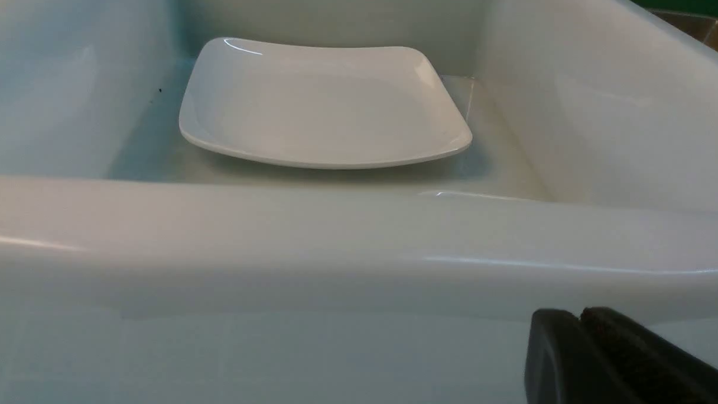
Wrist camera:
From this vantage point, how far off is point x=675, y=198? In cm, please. About 29.2 cm from the camera.
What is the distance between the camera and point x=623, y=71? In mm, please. Roughly 347 mm from the viewpoint.
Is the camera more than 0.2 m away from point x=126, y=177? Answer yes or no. Yes
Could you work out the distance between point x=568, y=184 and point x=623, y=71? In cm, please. Somewhere around 9.1 cm.
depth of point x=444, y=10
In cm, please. Approximately 57.5 cm.
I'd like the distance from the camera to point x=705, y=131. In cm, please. The depth is 27.5 cm.
